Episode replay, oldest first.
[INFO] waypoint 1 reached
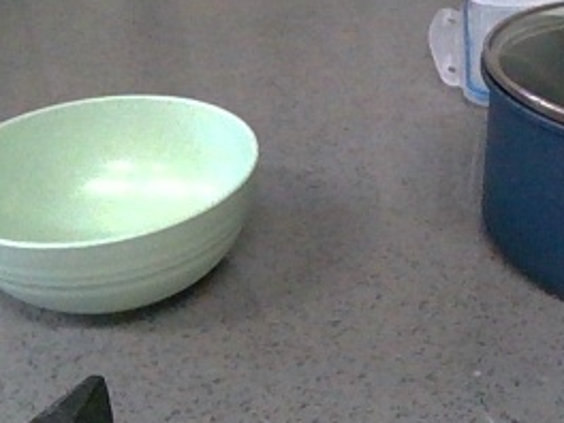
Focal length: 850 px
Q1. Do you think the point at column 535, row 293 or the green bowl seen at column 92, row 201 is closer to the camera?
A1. The point at column 535, row 293

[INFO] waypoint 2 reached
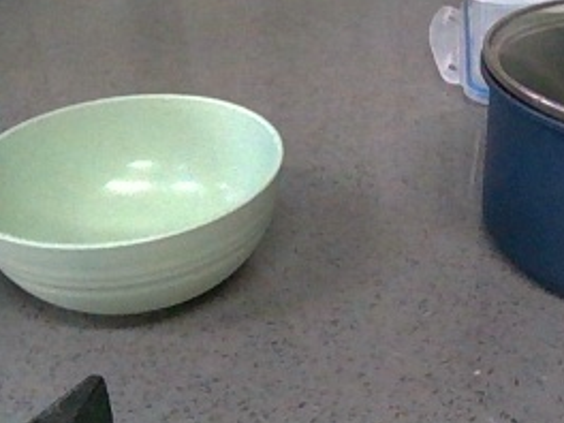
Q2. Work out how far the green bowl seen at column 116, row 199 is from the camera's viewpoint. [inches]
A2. ~17.1 in

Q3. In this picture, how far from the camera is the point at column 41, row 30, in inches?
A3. ~27.8 in

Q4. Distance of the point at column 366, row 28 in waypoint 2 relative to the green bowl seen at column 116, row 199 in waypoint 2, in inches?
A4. ~12.6 in

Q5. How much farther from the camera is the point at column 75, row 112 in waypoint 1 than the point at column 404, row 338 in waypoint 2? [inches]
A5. 2.9 in

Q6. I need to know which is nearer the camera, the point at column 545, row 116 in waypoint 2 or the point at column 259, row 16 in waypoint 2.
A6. The point at column 545, row 116 in waypoint 2

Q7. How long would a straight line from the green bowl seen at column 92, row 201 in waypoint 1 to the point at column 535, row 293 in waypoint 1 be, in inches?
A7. ~8.6 in

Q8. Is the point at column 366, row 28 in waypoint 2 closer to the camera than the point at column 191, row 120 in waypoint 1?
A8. No

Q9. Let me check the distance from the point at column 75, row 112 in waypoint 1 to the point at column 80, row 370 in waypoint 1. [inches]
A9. ~5.4 in

